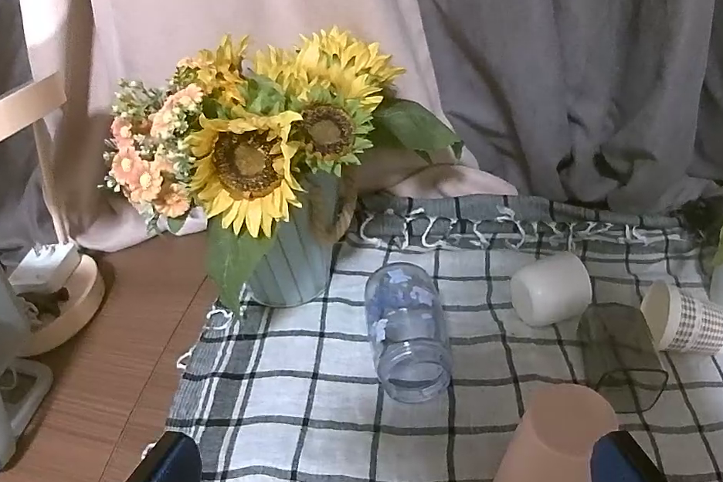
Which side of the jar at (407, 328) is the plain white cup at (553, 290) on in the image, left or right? Right
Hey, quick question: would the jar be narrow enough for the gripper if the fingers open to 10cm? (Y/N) Y
